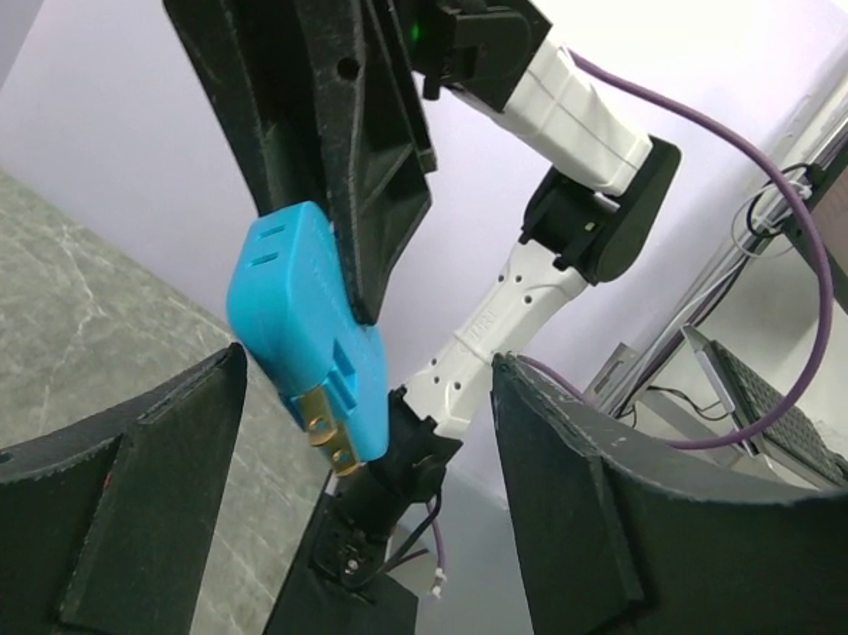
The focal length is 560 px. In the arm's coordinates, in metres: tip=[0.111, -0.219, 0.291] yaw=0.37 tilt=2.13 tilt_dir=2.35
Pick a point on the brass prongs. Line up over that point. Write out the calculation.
Brass prongs: at (334, 428)
Going straight down, the gripper lands at: (360, 372)
Error right in the image ≈ 0.000 m
Error up in the image ≈ -0.016 m
Image right, in the arm's axes = (cos(yaw), sin(yaw)) = (cos(0.37), sin(0.37)) = (0.932, 0.362)
Image up, in the arm's axes = (-sin(yaw), cos(yaw)) = (-0.362, 0.932)
Move = error right × image right + error up × image up = 0.000 × (0.932, 0.362) + (-0.016) × (-0.362, 0.932) = (0.006, -0.015) m
Goal = tip + move = (0.111, -0.219) + (0.006, -0.015) = (0.117, -0.234) m
Distance to move = √(0.006² + (-0.015)²) = 0.016 m
Lined up already (within 0.02 m)? 0.016 < 0.02, so yes
